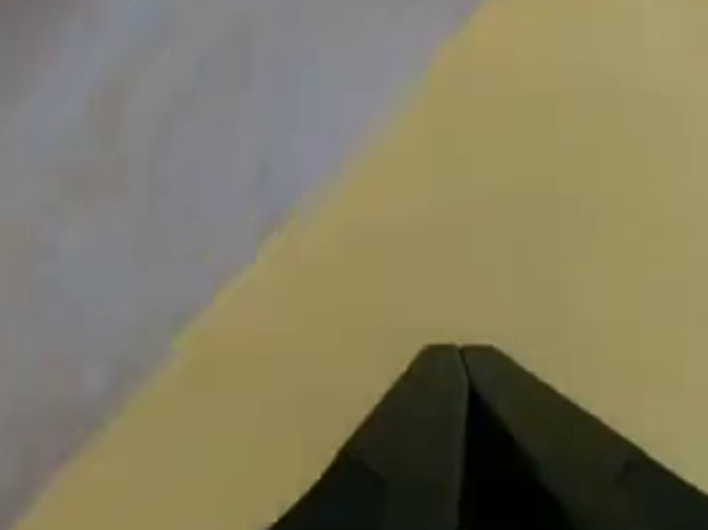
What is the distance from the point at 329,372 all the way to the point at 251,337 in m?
0.015

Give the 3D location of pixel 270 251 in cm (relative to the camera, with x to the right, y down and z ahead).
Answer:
(-1.5, -0.3, 16.2)

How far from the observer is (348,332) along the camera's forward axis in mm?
160

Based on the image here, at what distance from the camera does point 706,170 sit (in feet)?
0.559

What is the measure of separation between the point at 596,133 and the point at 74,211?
101 millimetres

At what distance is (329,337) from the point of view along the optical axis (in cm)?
15.8

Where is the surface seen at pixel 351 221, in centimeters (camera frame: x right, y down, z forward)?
(0.0, -0.8, 16.6)

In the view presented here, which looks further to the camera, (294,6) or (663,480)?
(294,6)

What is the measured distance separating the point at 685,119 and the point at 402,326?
0.233 feet

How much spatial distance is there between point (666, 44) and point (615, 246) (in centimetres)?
4.3

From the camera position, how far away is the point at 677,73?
0.565 feet

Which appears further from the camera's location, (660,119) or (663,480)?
(660,119)

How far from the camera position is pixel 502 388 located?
9.1 cm

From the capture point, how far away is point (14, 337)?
159 mm

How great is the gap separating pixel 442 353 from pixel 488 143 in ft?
0.250

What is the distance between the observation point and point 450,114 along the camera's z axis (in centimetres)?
17.0

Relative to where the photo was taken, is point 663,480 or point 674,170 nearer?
point 663,480

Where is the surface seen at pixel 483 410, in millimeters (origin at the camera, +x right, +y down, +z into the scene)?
(13, 14, 87)

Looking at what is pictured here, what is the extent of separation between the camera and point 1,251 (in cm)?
16.1

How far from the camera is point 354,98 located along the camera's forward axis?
0.550ft

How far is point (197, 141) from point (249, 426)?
5.5 cm
